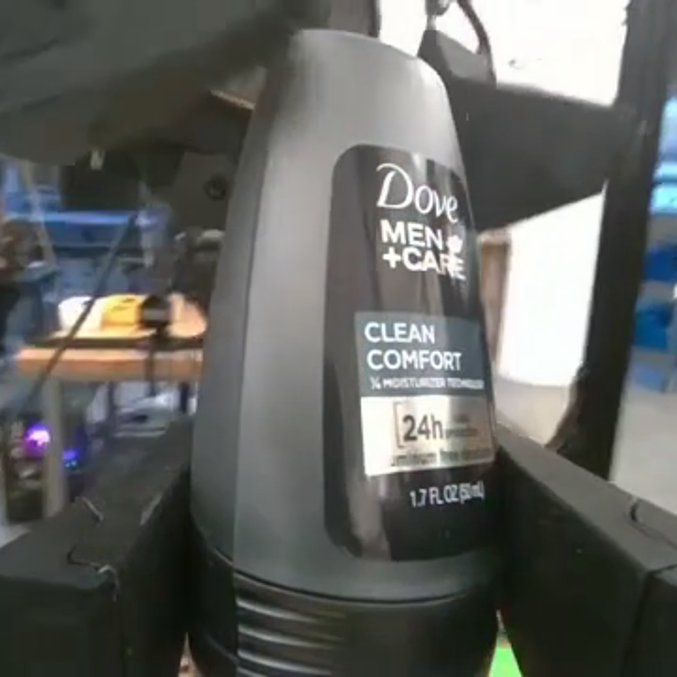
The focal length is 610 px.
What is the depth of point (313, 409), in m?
0.075
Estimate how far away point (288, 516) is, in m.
0.073
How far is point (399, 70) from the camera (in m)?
0.085
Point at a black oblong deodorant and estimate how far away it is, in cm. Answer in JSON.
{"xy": [343, 471], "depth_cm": 7.4}
